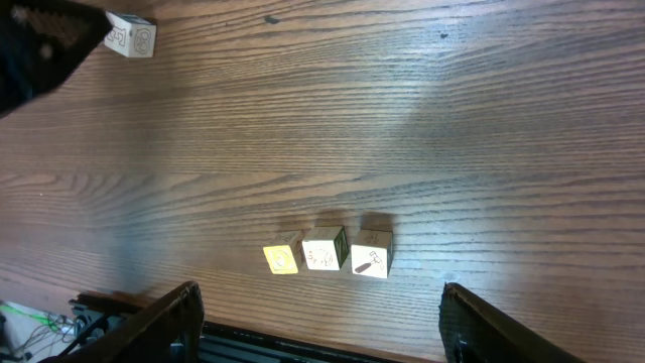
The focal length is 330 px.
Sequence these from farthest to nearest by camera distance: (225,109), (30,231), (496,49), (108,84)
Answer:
1. (30,231)
2. (108,84)
3. (225,109)
4. (496,49)

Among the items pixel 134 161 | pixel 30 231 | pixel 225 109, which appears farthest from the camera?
pixel 30 231

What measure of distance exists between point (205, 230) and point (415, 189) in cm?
24.2

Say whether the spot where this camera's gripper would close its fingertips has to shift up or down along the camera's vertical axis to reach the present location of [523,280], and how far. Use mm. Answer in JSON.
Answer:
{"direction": "down", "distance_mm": 46}

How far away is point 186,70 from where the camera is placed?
31.1 centimetres

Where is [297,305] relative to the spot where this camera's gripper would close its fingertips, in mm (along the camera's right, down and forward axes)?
(-24, 104, 268)

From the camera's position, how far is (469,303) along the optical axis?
78 mm

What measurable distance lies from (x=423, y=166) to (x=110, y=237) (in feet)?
1.406

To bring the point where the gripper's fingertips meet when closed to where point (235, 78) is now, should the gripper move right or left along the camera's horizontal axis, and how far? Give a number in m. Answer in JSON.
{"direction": "left", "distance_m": 0.076}

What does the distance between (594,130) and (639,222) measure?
2.81 inches

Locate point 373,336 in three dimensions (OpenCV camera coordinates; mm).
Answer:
(56, 162, 338)

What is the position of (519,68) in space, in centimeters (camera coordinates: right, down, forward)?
(13.3, -7.4, 21.5)

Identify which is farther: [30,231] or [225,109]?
[30,231]

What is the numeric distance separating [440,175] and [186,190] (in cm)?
26.7

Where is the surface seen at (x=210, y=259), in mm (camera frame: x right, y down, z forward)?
(-131, 95, 390)

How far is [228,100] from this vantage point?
30.6 cm

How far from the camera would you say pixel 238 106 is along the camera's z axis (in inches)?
11.95

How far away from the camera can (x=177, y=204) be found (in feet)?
1.239

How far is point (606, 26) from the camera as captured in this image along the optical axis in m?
0.193

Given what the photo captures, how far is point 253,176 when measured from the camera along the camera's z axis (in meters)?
0.325

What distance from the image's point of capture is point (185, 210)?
0.376 meters

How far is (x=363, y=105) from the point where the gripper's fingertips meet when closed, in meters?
0.195

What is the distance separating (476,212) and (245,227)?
226 millimetres

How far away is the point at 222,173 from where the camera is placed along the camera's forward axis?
33.8cm

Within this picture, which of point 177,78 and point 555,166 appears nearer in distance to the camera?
point 555,166

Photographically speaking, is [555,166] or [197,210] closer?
[555,166]

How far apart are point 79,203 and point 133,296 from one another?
6.13 inches
